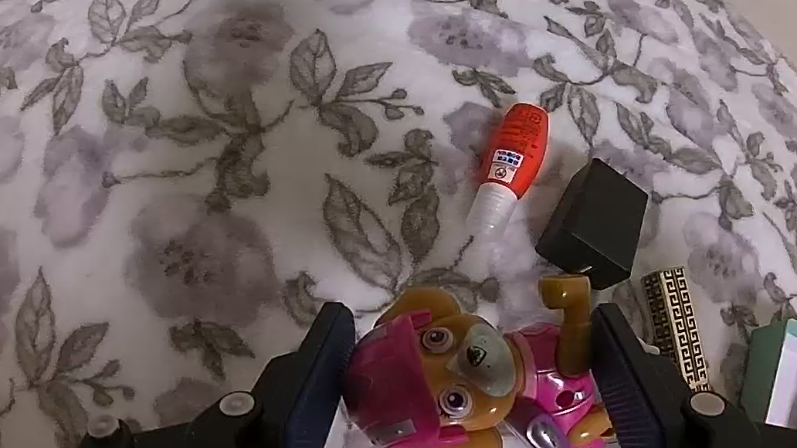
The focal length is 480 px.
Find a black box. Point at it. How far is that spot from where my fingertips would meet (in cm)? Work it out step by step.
Where the fingertips would meet: at (466, 315), depth ~ 13.1 cm
Black box: at (591, 233), depth ~ 21.1 cm
Ahead = object depth - fingertip depth = 21.1 - 13.1 = 8.0 cm
Right of the fingertips ~ 5.7 cm
Down from the fingertips ~ -1.5 cm
Distance = sqrt(ahead**2 + right**2 + down**2) = sqrt(8.0**2 + 5.7**2 + (-1.5)**2) = 9.9 cm
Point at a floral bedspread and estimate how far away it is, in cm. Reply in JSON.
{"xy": [188, 83], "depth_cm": 21.1}
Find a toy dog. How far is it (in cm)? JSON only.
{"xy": [432, 380], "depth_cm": 9.2}
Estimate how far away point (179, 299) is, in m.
0.171
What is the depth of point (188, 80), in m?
0.212
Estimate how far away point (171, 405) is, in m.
0.152
